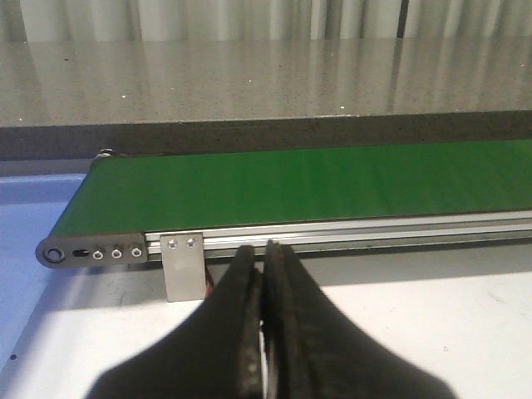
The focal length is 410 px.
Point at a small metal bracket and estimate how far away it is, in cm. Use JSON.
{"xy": [184, 266], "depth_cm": 33.8}
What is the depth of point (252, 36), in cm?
110.0
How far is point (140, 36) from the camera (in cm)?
107.7
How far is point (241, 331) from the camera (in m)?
0.073
